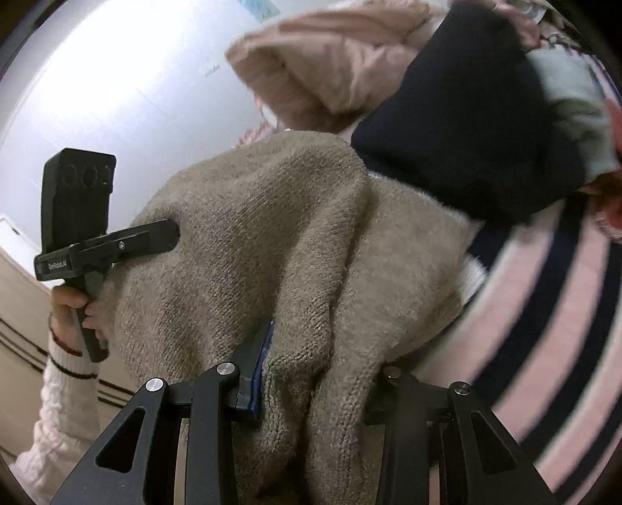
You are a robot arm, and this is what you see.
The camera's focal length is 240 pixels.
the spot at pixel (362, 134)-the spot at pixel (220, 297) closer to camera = spot at pixel (220, 297)
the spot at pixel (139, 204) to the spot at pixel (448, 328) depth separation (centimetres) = 148.7
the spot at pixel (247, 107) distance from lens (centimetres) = 172.3
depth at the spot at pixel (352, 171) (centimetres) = 13.7
